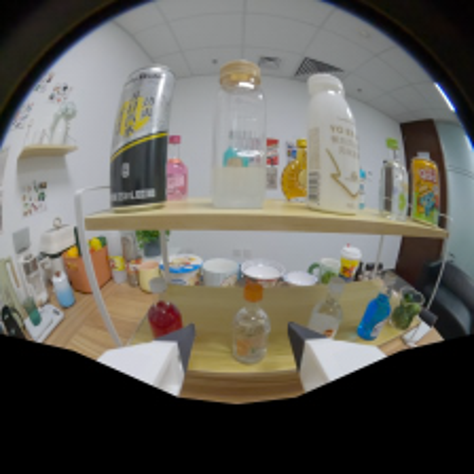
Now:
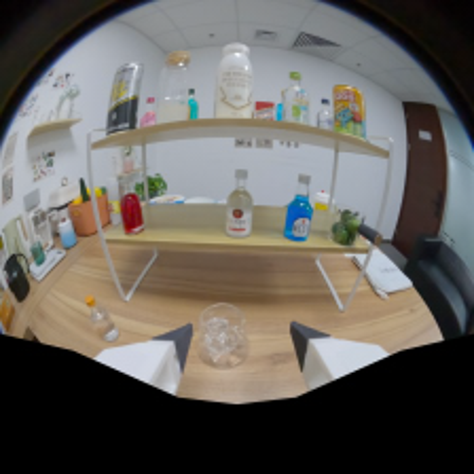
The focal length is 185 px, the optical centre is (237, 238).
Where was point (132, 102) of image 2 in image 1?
[157, 144]
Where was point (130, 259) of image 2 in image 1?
hidden
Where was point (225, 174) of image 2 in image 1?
hidden
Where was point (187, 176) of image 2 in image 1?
hidden
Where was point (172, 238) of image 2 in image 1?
[236, 364]
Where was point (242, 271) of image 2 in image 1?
hidden
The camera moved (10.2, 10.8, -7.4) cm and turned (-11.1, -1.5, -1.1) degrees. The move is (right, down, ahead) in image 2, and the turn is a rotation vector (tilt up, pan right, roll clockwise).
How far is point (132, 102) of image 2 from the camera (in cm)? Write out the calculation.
In image 1: (157, 144)
Lens distortion: too large to triangulate
Depth by eye ≈ 18.8 cm
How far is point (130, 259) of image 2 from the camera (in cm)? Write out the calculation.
In image 1: hidden, so can't triangulate
Depth by eye ≈ 49.0 cm
